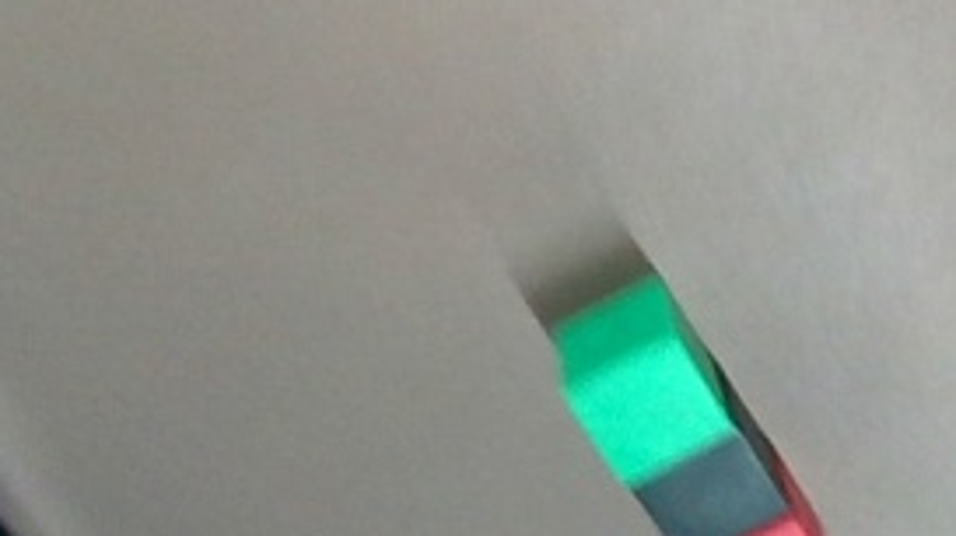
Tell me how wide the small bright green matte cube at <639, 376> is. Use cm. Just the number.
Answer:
3.7
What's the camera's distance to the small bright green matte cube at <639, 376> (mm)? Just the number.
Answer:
355
